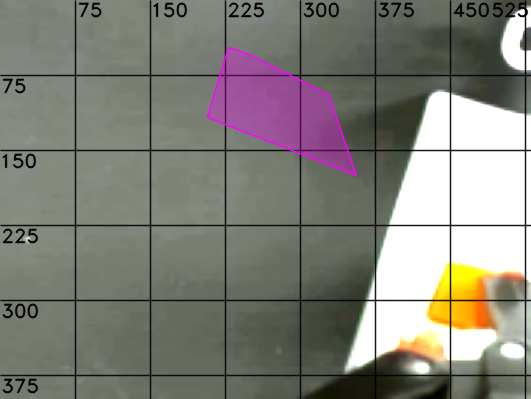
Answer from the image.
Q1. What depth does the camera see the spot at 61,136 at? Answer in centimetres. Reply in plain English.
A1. Maybe 21.8 centimetres.

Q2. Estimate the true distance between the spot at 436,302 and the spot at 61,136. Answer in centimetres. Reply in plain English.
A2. The distance is about 12.1 centimetres.

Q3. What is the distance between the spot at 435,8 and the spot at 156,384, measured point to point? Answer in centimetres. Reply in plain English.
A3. Somewhere around 16.2 centimetres.

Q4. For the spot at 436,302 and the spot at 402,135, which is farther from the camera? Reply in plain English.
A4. The spot at 402,135 is more distant.

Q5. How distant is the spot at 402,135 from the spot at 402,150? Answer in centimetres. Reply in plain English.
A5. Around 0.4 centimetres.

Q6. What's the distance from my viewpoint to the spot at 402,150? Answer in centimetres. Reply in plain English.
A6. Its depth is about 19.4 centimetres.

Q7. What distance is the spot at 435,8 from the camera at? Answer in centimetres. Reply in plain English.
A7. I'd say 17.6 centimetres.

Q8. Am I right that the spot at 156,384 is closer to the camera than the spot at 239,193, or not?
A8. nope

